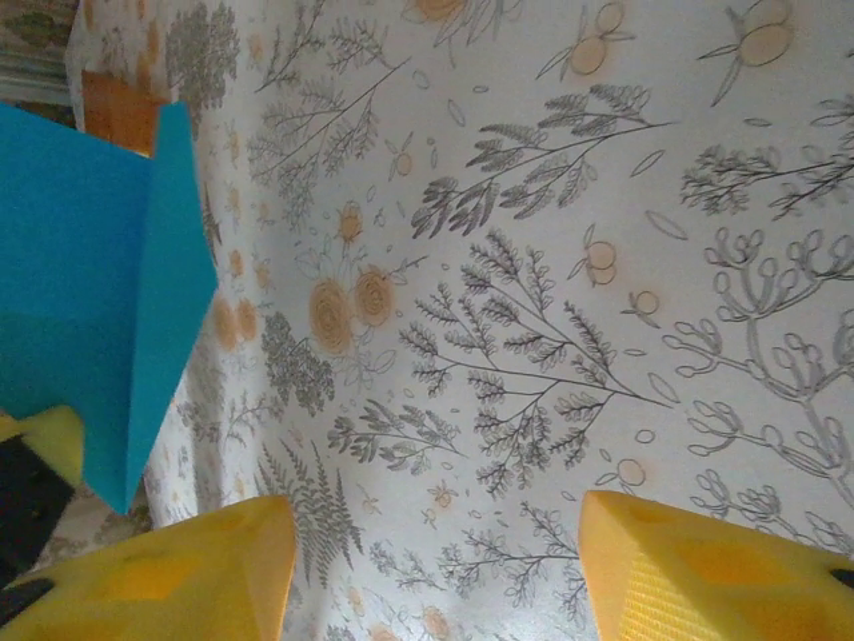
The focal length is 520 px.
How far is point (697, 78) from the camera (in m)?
0.14
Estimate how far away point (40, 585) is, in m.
0.06
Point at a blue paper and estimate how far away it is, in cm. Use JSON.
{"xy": [108, 277], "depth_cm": 23.8}
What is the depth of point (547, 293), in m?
0.18
